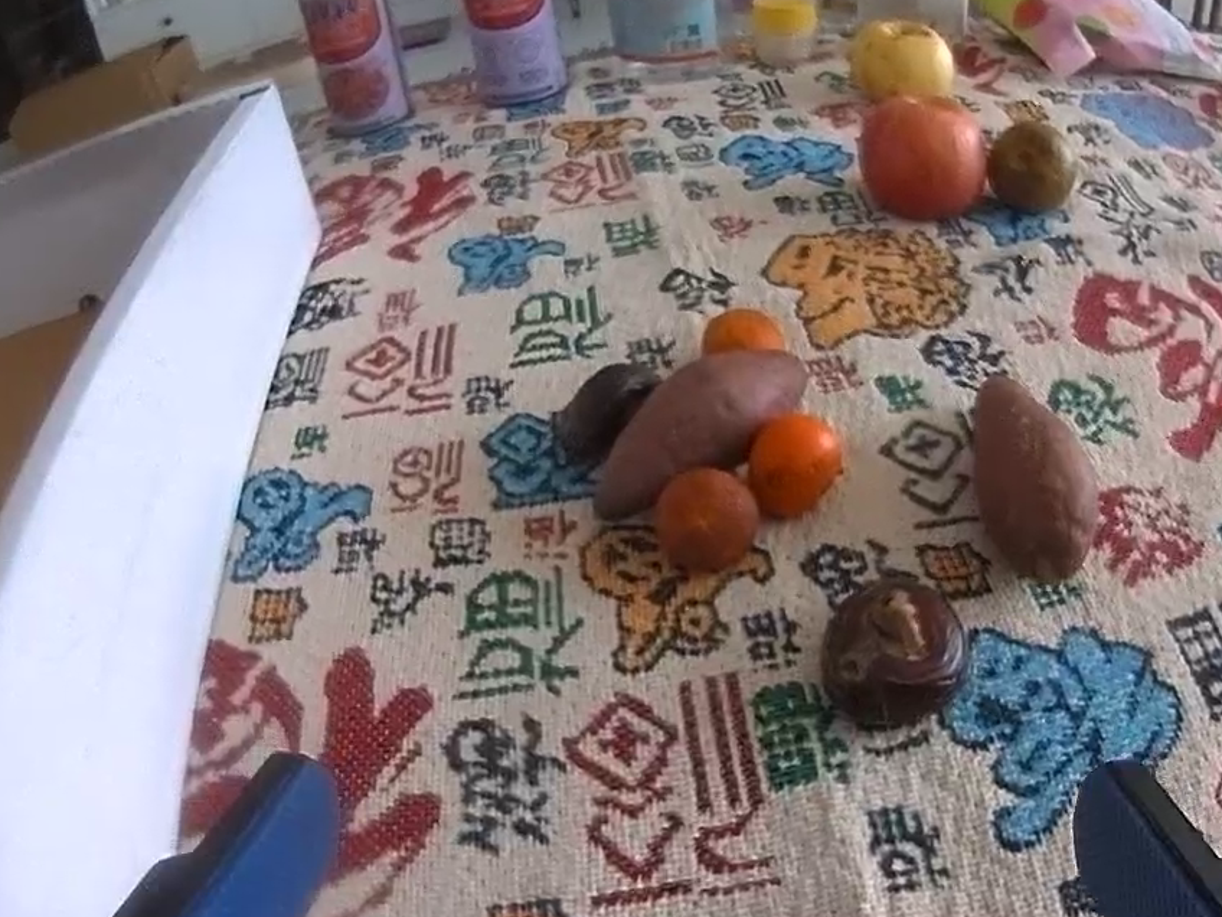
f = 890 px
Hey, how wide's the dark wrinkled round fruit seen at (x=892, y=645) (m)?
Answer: ~0.04 metres
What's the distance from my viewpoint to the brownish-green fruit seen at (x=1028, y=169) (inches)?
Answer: ~16 inches
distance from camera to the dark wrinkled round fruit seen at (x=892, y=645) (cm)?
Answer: ~24 centimetres
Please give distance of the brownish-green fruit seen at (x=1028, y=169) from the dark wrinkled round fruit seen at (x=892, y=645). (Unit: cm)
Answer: ~29 centimetres
